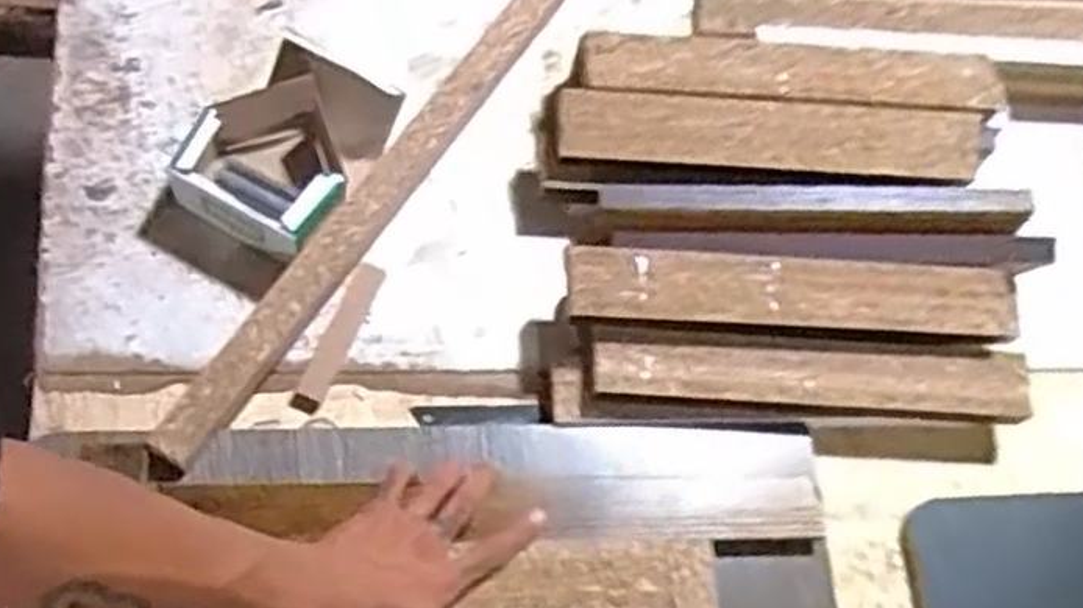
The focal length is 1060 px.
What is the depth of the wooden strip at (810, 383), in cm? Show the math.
Edges: (589, 377), (1028, 388)
Physical size: about 30.9 cm
Apparent size = sqrt((1028 - 589)^2 + (388 - 377)^2) = 439 px
Depth = focal length * physical size / apparent size = 1060 * 30.9 / 439 = 74.6 cm
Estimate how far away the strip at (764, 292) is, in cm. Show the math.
Edges: (565, 280), (1015, 306)
Physical size: about 31.6 cm
Apparent size = sqrt((1015 - 565)^2 + (306 - 280)^2) = 451 px
Depth = focal length * physical size / apparent size = 1060 * 31.6 / 451 = 74.3 cm
